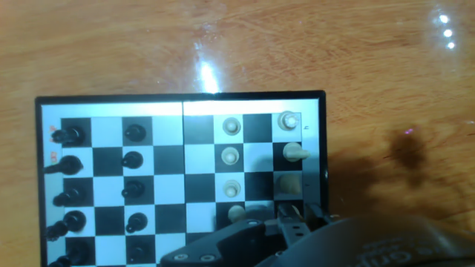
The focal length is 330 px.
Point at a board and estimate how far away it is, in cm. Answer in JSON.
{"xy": [183, 173], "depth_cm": 25.6}
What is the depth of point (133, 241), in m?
0.26
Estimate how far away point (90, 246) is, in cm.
25.5
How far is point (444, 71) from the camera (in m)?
0.28
